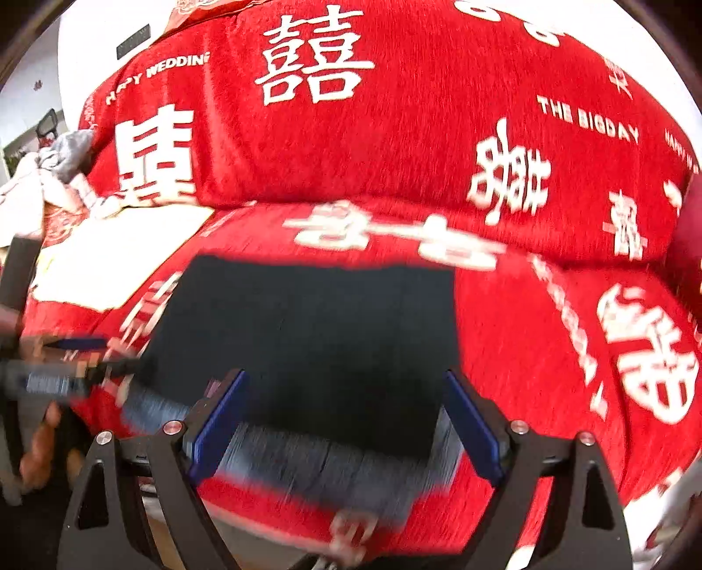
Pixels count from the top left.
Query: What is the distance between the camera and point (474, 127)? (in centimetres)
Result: Along the camera's viewing axis, point (474, 127) is 38.9 centimetres out.
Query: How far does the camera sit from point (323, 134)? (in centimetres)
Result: The depth of point (323, 134) is 45.1 centimetres.
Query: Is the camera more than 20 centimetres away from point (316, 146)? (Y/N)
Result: Y
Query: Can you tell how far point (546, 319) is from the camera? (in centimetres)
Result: In camera coordinates, point (546, 319) has a depth of 28.4 centimetres.
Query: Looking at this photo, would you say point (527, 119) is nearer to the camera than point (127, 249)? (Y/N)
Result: Y
